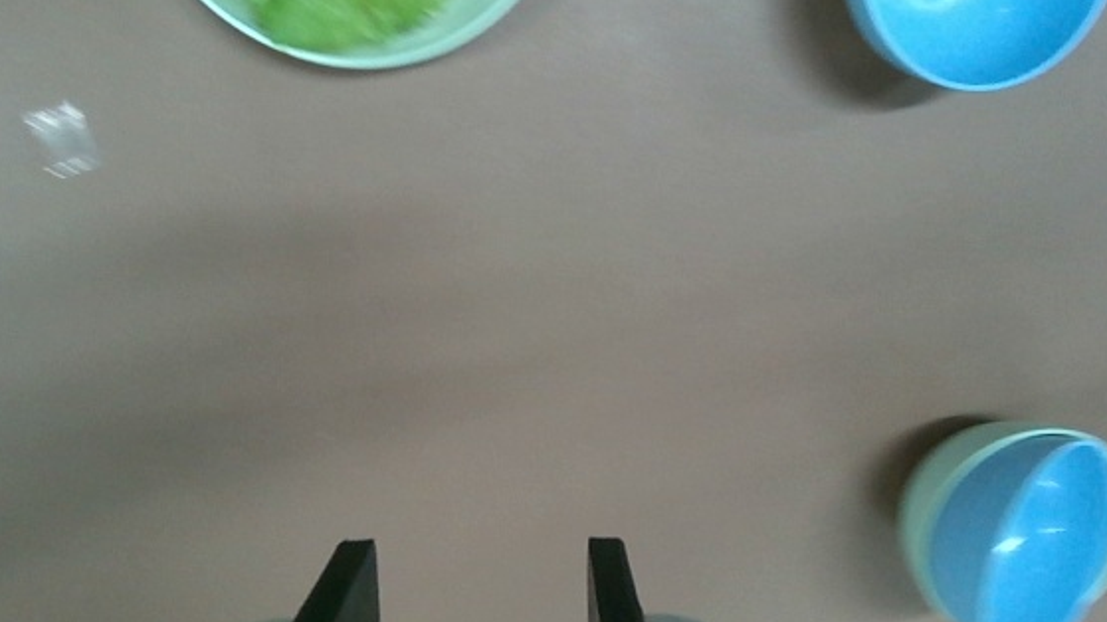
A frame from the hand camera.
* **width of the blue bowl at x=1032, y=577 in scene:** 12.5 centimetres
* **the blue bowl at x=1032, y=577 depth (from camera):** 46.6 centimetres
